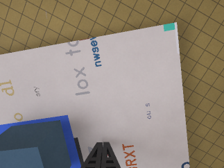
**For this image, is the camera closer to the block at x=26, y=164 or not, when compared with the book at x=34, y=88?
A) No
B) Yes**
B

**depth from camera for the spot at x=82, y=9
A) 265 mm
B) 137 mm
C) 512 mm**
B

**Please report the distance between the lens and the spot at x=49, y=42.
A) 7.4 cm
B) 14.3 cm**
B

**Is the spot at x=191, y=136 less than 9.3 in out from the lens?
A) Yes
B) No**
A

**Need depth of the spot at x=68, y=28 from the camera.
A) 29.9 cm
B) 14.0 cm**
B

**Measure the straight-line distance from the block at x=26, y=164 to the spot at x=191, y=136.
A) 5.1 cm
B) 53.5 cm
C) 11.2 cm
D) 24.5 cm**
C

